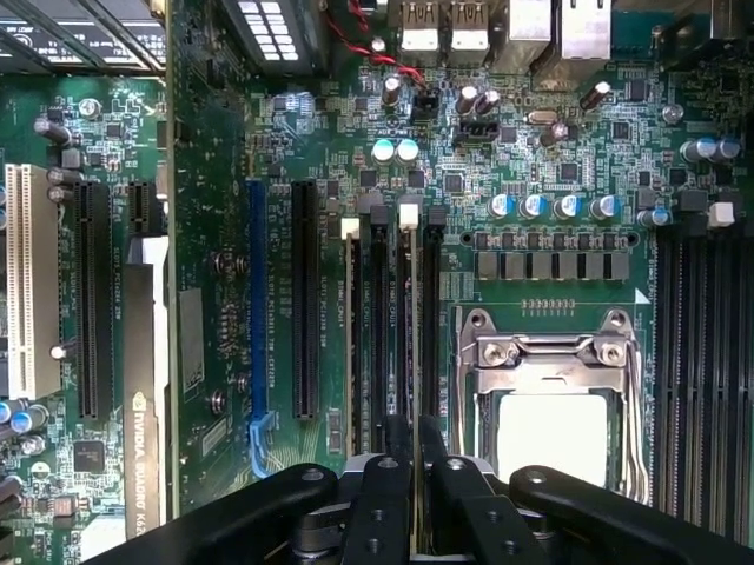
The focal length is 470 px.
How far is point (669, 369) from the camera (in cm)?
18.4
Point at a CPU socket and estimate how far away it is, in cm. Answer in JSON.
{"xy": [548, 407], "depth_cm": 17.8}
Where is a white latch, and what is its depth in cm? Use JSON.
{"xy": [409, 215], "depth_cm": 16.2}
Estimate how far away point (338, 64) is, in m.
0.18
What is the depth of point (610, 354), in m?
0.18
